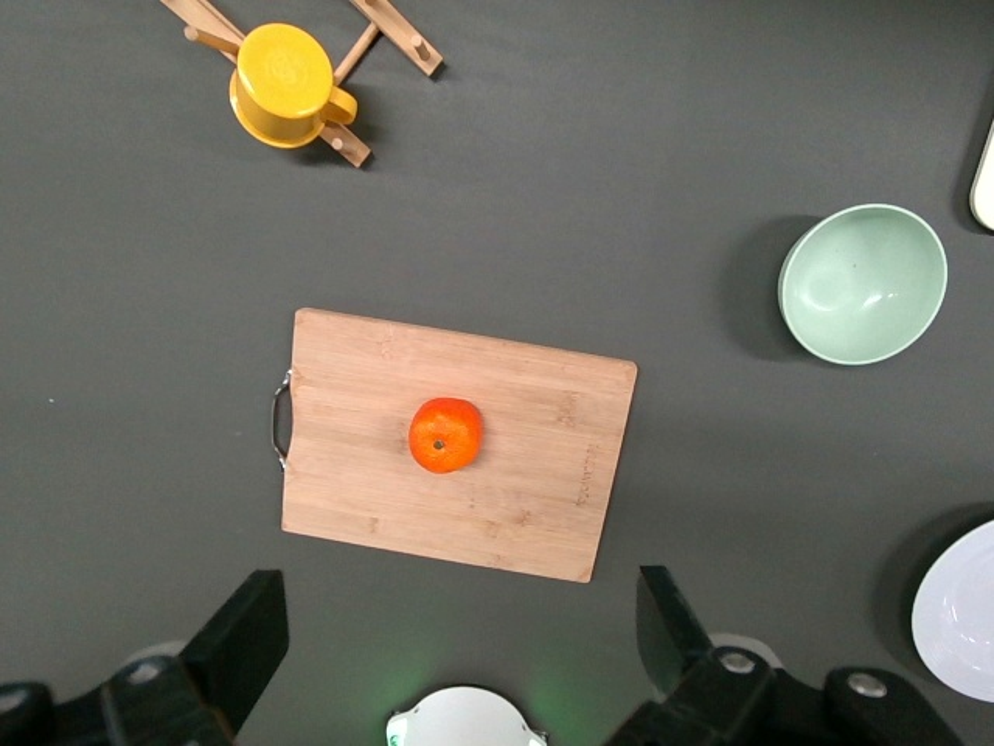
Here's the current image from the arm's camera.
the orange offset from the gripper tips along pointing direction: 37.5 centimeters
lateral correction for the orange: left
